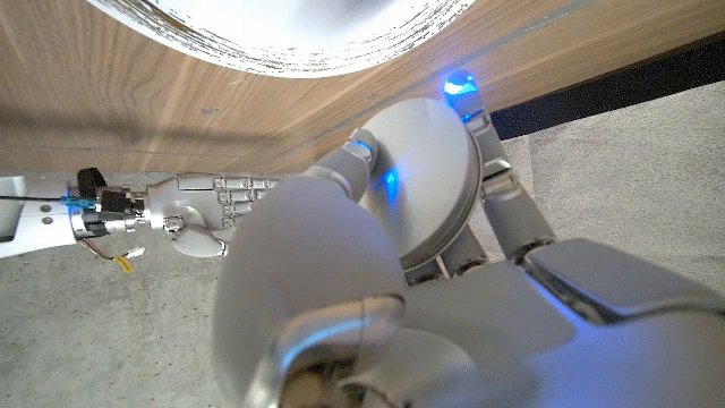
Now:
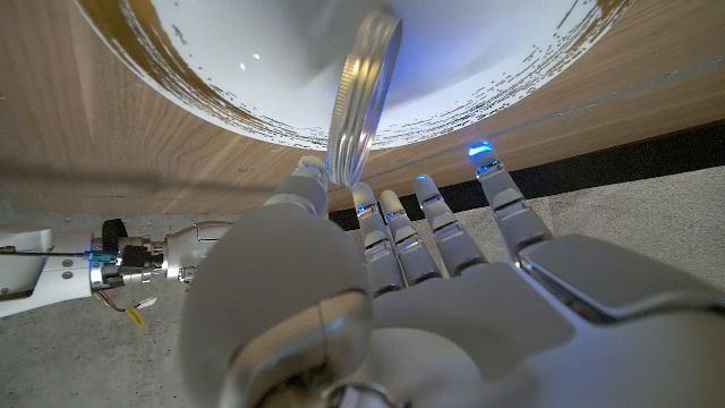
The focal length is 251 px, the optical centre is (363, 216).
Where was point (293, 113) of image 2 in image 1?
[236, 26]
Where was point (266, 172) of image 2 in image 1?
[234, 114]
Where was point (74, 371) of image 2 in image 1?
[73, 323]
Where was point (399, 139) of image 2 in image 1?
[360, 61]
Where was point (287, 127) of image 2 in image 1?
[233, 45]
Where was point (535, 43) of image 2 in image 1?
out of view
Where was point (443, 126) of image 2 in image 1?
[404, 41]
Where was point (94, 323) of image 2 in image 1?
[87, 280]
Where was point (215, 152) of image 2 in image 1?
[169, 85]
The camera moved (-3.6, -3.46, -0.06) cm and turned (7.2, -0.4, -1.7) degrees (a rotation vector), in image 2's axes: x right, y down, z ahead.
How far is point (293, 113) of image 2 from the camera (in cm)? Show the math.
Match in image 1: (236, 26)
Lens distortion: small, but non-square pixels can throw off triangulation
Depth ≈ 21.8 cm
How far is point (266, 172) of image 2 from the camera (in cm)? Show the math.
Match in image 1: (234, 114)
Lens distortion: small, but non-square pixels can throw off triangulation
Depth ≈ 39.1 cm
